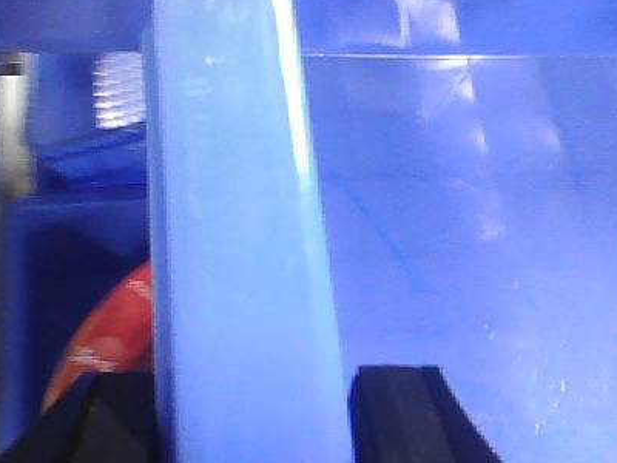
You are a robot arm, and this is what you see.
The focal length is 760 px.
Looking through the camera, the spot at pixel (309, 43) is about 29.4 cm away.
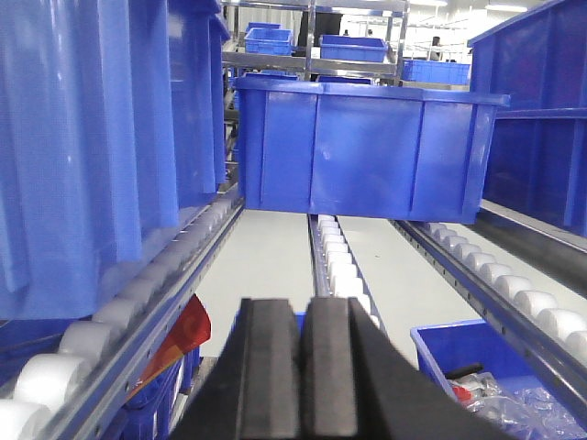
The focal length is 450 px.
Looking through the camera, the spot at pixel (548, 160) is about 65.3 cm away.
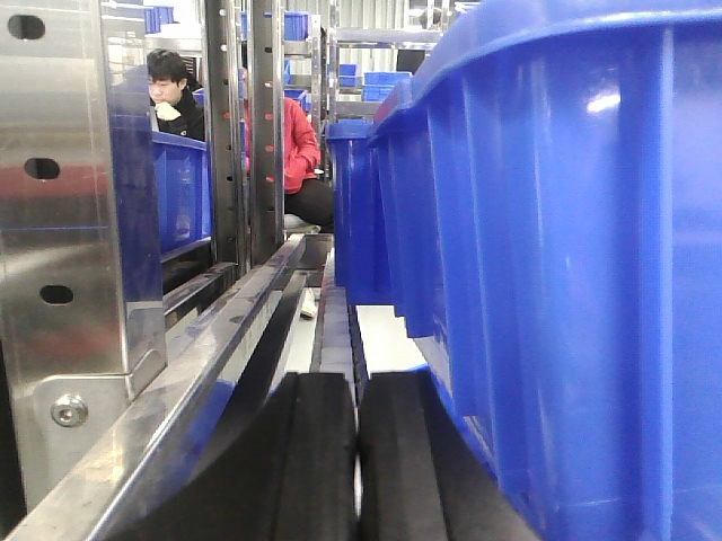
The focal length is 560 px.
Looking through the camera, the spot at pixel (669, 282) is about 14.7 cm away.
